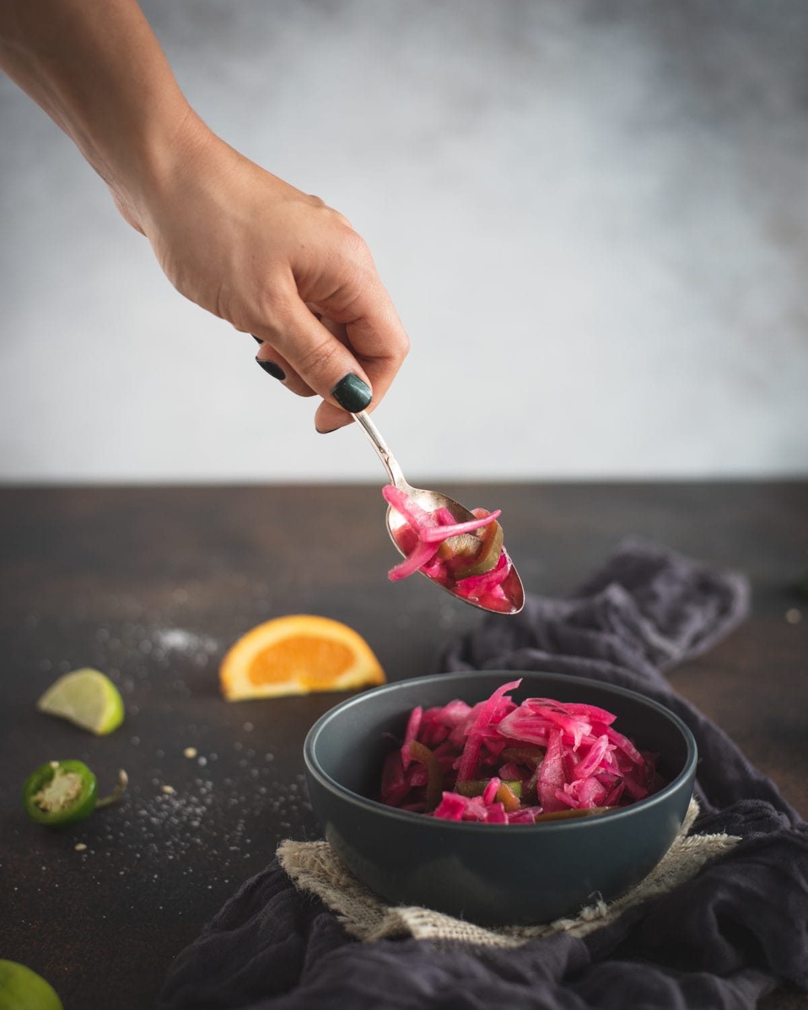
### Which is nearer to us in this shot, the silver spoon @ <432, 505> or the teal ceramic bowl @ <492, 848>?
the teal ceramic bowl

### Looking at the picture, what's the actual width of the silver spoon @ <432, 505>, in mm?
roughly 32 millimetres

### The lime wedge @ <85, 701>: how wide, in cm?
roughly 3.8 centimetres

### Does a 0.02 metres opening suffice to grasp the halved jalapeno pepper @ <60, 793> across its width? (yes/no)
no

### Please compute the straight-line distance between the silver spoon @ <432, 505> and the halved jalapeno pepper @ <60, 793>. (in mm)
roughly 196 millimetres

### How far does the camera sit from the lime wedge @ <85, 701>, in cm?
roughly 73.5 centimetres

